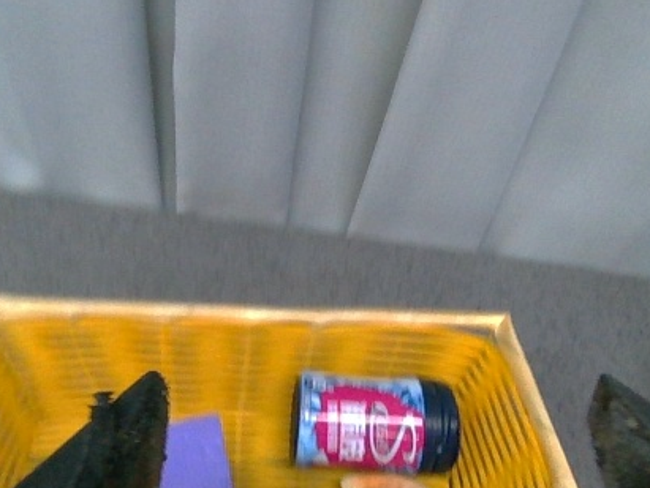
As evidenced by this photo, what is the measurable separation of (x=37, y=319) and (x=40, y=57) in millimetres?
170

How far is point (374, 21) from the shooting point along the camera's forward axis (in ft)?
1.193

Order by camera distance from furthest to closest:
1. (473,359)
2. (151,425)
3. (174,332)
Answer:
(473,359) → (174,332) → (151,425)

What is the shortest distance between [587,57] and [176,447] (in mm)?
314

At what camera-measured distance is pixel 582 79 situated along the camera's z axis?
1.267ft

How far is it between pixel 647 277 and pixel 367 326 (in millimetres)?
284

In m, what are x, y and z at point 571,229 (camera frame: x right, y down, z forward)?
(0.180, -0.010, 0.466)

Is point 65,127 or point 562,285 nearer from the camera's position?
point 65,127

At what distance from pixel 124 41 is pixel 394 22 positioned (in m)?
0.155

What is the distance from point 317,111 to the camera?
0.403m

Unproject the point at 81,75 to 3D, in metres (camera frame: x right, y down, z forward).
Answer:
(-0.148, -0.102, 0.384)

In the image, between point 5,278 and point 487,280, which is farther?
point 487,280

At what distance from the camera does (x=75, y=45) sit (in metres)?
0.370

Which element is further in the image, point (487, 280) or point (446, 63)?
point (487, 280)

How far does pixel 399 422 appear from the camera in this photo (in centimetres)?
29.8

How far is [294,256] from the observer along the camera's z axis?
447 mm

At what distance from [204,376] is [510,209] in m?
0.254

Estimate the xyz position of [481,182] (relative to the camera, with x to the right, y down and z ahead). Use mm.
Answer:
(106, -41, 433)

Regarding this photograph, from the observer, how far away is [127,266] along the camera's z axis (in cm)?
41.4

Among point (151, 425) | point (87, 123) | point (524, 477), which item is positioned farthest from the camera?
point (87, 123)

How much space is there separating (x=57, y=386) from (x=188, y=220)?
170mm

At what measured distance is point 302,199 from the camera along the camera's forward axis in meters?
0.454

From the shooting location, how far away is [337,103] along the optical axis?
0.400 m
